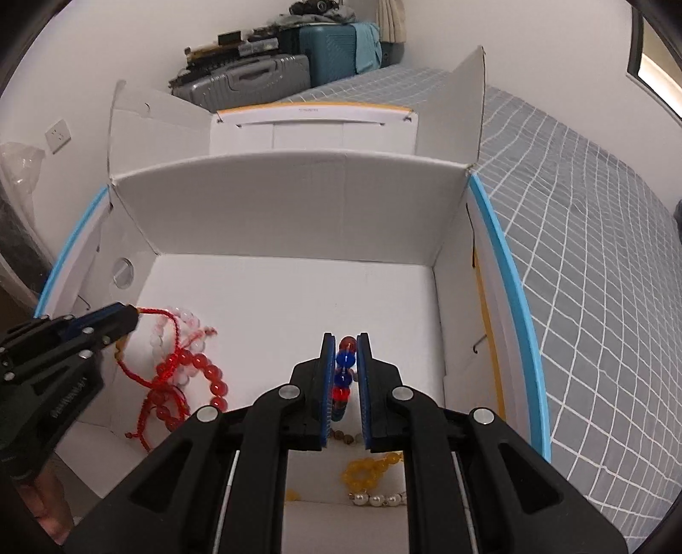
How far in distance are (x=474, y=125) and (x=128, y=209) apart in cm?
33.5

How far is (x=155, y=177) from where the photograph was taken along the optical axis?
6.87 inches

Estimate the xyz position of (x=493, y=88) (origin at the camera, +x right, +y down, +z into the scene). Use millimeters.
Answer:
(577, -753, 720)

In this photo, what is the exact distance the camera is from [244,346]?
0.211 meters

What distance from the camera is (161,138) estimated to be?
0.237 metres

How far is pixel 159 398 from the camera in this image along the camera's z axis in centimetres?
16.8

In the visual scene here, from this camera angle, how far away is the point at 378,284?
24.9cm

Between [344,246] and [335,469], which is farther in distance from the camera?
[344,246]

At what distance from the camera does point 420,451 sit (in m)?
0.051

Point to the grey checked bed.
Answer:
[597,212]

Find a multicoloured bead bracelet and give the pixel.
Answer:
(345, 362)

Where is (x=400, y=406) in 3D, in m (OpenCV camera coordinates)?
(0.015, 0.038, 0.070)

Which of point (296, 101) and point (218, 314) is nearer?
point (218, 314)

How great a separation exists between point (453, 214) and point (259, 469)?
0.211m

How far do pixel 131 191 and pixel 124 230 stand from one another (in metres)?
0.046

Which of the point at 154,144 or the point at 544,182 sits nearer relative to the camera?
the point at 154,144

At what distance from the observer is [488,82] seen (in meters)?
0.736

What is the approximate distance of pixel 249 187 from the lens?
19.2 centimetres

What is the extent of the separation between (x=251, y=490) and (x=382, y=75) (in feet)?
3.587
